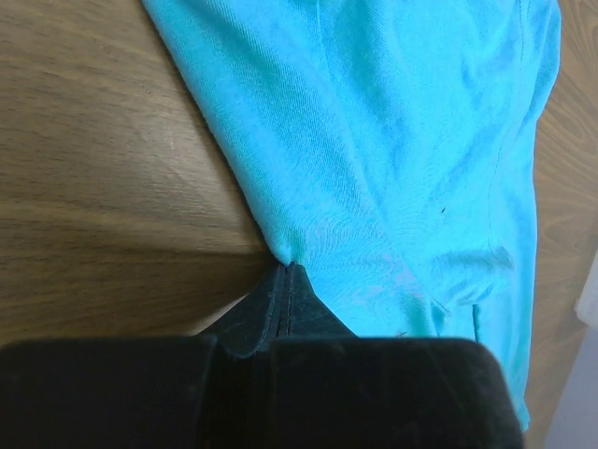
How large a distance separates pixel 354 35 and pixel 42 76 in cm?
10.3

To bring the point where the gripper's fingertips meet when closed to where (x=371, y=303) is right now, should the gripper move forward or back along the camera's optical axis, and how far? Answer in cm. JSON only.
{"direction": "forward", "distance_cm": 3.6}

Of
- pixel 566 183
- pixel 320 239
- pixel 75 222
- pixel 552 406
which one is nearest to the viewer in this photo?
pixel 75 222

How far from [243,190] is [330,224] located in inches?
1.56

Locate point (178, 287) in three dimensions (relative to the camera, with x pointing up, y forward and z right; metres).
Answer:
(-0.020, 0.126, -0.042)

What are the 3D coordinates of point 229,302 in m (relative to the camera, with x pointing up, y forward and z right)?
(-0.028, 0.141, -0.028)

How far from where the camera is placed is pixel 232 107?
0.115m

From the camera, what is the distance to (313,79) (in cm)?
12.8

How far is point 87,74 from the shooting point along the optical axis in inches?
3.65

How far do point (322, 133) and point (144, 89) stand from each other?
0.203 ft

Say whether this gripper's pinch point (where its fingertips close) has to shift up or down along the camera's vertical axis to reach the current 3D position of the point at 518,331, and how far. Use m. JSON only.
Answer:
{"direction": "down", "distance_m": 0.081}

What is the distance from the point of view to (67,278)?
10.3 centimetres

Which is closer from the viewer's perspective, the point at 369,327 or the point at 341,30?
the point at 341,30

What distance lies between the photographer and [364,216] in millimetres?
160

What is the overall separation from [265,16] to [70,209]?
3.18 inches

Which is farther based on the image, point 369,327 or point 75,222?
point 369,327

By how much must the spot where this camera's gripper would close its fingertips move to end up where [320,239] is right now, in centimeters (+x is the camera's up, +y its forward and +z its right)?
(1.2, 0.0, 1.4)

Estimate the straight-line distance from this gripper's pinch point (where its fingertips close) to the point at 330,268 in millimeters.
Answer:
20

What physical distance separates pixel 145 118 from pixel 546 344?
23.10 inches

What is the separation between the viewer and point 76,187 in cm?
9.8

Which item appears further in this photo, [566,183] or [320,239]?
[566,183]

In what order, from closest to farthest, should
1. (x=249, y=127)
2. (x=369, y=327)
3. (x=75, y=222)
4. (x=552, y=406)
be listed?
(x=75, y=222), (x=249, y=127), (x=369, y=327), (x=552, y=406)

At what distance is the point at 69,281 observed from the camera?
0.104 metres

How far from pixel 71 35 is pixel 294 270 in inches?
3.65

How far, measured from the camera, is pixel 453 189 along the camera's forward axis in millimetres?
210

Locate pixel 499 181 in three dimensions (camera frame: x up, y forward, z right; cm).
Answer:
(3.3, 24.8, 13.5)

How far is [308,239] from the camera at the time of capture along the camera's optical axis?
0.478ft
